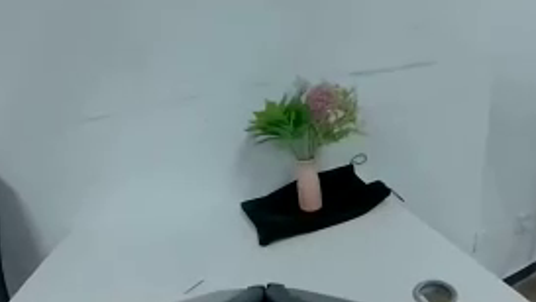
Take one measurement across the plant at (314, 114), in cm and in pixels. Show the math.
Real size ≈ 23.5 cm
Opposite edges: (265, 142), (354, 92)
Size in pixels = √((354 - 265)² + (142 - 92)²) = 102 px
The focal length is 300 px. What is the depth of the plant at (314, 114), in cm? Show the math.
Depth = focal length · real size / size in pixels = 300 · 23.5 / 102 = 69.1 cm
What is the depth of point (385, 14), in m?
0.758
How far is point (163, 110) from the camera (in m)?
0.728
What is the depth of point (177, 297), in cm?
46.4
